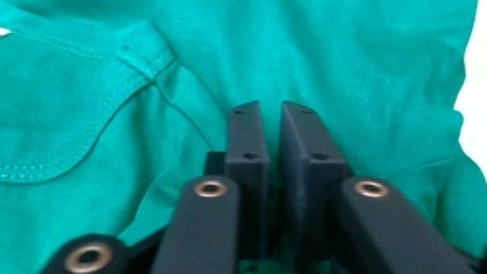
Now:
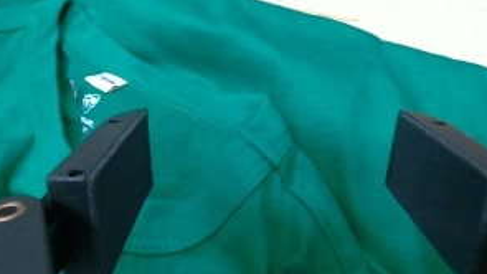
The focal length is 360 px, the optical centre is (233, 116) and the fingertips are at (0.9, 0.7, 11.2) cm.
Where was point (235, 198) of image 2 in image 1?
[108, 114]
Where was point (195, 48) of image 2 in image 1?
out of view
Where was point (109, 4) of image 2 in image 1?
out of view
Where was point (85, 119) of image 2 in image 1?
out of view
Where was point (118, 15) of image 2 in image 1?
out of view
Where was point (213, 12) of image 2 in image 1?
out of view
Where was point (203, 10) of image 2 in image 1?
out of view
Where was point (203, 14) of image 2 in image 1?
out of view
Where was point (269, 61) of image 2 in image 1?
out of view
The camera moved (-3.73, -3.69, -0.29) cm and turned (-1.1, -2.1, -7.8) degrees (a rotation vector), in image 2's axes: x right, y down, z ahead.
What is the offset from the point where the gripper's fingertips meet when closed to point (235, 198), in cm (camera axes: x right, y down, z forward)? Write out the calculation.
Same point in image 1: (108, 114)
Lens distortion: small
With the camera's turn undone = (108, 114) rotated by (1.1, 2.1, 7.8) degrees = (124, 91)
Disparity in x = 124 - 235 = -111 px
Pixels from centre = 124 - 233 = -109 px
Depth = (focal length · move right - pixels from centre · move ahead) / disparity = (360 · (-3.73) - (-109) · (-0.29)) / (-111) = (-1342.8 - 31.61) / (-111) = -1374.41 / (-111) = 12.4 cm
Right of the camera = (x - centre x) · depth / focal length = (235 - 233) · 12.4 / 360 = 0.1 cm
Down from the camera = (y - centre y) · depth / focal length = (198 - 116) · 12.4 / 360 = 2.8 cm
Offset = (right, down, depth) - fingertips = (0.1, 2.8, 12.4) - (0.9, 0.7, 11.2) = (-0.8, 2.1, 1.2) cm
Is that point where the fingertips would close? no
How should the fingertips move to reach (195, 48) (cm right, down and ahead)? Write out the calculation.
Same point in image 1: out of view, so can't triangulate
Estimated depth ≈ 16.5 cm
Right of the camera = (x - centre x) · depth / focal length = (195 - 233) · 16.5 / 360 = -1.7 cm
Down from the camera = (y - centre y) · depth / focal length = (48 - 116) · 16.5 / 360 = -3.1 cm
Offset = (right, down, depth) - fingertips = (-1.7, -3.1, 16.5) - (0.9, 0.7, 11.2) = (-2.6, -3.8, 5.3) cm
Is that point where the fingertips would close? no
